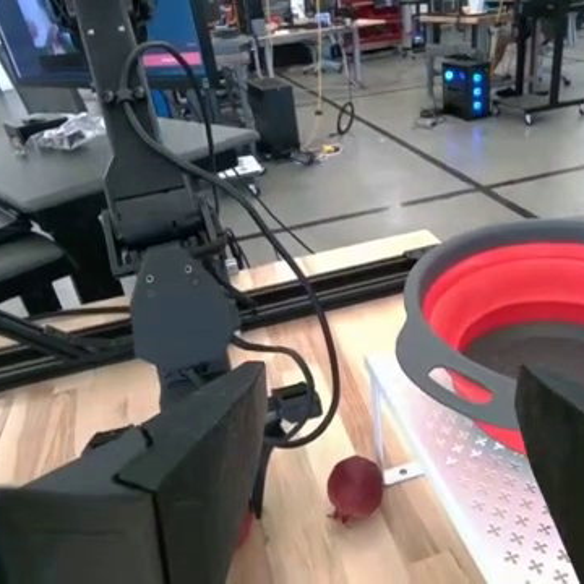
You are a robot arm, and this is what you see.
How much further along its pointing direction must the tool tip go to reach the level of the red fruit at [354, 479], in centimetres? Roughly is fine. Answer in JSON. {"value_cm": 25}
Move the jaws to point at the red fruit at [354, 479]: how far each way, in centimetres? Roughly is fine. Answer in JSON. Positive means right and up. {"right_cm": 0, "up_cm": -24}
